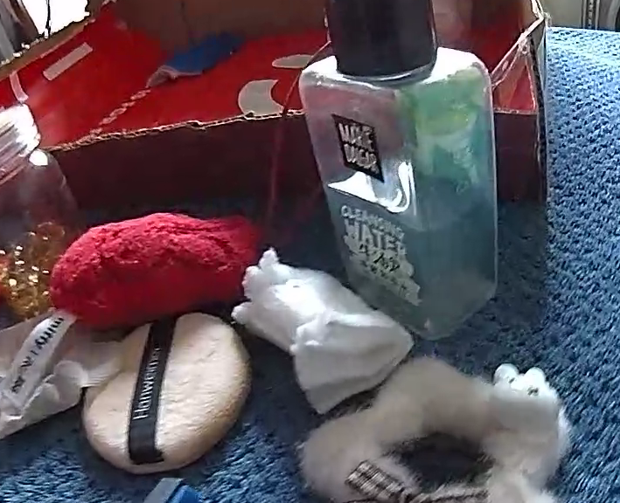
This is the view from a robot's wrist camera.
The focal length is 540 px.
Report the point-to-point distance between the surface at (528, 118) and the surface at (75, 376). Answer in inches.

6.5 inches

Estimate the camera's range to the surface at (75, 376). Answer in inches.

6.0 inches

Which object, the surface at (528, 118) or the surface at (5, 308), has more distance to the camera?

the surface at (5, 308)

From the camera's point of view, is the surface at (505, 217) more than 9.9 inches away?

no

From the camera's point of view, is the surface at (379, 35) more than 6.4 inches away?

no

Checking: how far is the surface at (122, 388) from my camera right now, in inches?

5.9 inches

